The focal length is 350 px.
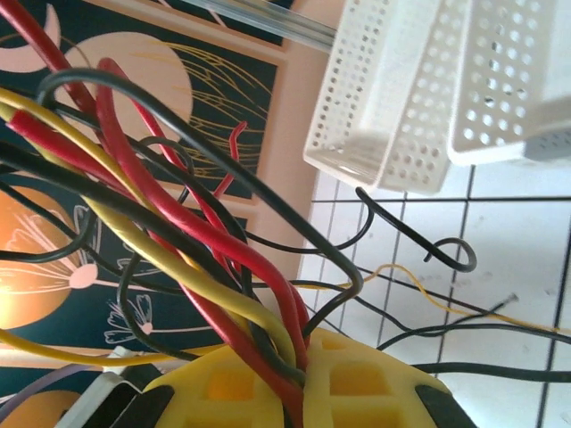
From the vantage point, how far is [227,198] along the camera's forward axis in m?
0.758

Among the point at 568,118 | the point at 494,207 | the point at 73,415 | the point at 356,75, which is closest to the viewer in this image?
the point at 73,415

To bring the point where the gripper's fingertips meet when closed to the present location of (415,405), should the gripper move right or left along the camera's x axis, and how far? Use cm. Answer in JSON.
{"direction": "right", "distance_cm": 1.9}

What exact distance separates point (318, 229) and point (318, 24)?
466mm

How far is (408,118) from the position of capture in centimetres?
34.1

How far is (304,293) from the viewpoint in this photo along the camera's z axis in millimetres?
683

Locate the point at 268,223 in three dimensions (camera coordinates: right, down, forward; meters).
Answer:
(-0.038, 0.012, 0.782)

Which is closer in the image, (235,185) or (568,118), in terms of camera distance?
(568,118)

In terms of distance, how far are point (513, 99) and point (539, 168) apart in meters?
0.060

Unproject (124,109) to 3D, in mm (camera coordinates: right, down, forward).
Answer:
(-317, -214, 691)

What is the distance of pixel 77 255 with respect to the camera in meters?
0.672

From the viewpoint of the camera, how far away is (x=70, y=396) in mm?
674

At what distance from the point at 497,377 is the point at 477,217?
139 mm

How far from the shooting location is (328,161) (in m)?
0.531

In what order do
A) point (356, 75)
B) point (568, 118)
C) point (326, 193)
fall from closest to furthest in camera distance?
point (568, 118)
point (356, 75)
point (326, 193)

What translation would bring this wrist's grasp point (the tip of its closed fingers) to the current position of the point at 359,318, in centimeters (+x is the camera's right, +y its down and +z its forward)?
(10.1, 10.6, 39.4)

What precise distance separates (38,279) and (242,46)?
619 millimetres

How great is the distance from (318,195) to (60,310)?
545mm

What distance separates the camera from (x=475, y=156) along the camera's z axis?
0.241 m

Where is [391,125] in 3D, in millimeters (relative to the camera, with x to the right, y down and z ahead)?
(150, -131, 496)

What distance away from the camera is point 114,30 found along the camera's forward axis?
26.86 inches

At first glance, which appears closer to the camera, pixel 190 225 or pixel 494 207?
pixel 190 225

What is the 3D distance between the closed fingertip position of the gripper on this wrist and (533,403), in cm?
26.1

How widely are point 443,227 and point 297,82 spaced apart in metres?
0.552

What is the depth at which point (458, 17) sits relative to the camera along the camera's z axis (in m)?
0.324

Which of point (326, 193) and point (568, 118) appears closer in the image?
point (568, 118)

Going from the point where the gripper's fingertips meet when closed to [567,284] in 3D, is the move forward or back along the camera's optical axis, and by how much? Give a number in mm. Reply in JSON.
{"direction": "forward", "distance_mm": 154}
